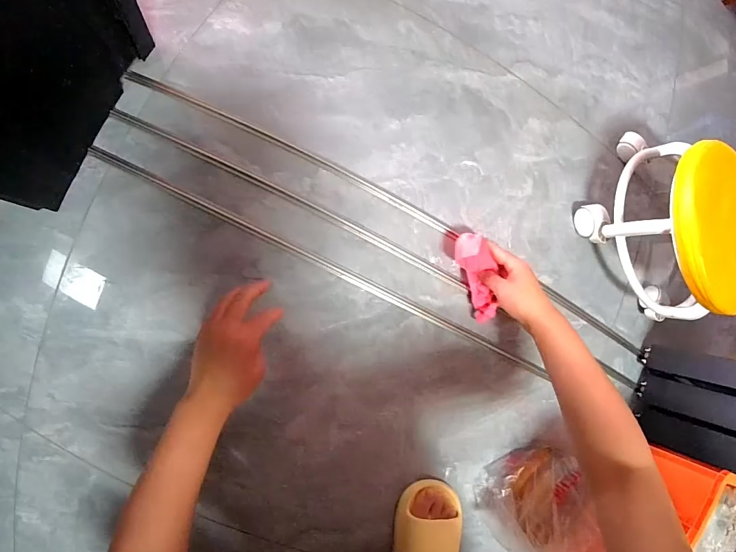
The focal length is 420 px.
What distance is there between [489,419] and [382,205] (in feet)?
1.15

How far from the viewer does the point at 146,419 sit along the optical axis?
498 millimetres

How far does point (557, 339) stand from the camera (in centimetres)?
43.2

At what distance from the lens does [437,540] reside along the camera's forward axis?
1.667ft

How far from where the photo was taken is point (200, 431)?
343 mm

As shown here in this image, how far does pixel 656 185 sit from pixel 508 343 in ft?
1.46

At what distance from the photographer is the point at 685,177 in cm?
43.5

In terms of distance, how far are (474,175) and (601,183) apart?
0.24 meters

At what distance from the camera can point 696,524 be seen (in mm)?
375

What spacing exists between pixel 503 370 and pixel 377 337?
0.20 meters

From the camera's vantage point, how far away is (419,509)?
53.4cm

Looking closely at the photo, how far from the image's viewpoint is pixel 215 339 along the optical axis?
390 millimetres

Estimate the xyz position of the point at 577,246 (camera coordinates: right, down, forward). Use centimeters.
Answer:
(33.4, -5.3, 62.1)

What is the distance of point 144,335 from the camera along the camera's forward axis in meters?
0.49

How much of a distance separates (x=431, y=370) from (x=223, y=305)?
0.994 ft

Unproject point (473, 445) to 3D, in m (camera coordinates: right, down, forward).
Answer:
(0.157, 0.252, 0.584)

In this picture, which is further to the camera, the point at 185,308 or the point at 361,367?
the point at 361,367

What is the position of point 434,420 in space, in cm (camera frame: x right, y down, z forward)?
(9.5, 20.6, 57.5)

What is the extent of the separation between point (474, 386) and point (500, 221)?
24.6 cm
